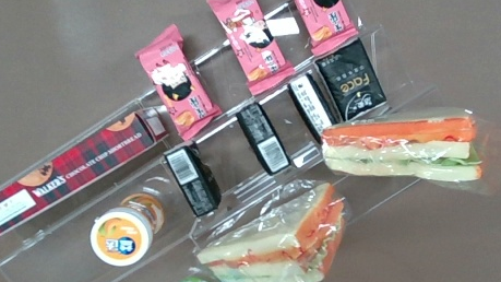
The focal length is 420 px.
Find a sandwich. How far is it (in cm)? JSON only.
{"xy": [426, 143], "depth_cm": 34.0}
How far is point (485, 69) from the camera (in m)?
0.56
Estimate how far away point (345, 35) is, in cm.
49.5
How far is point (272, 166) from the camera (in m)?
0.42
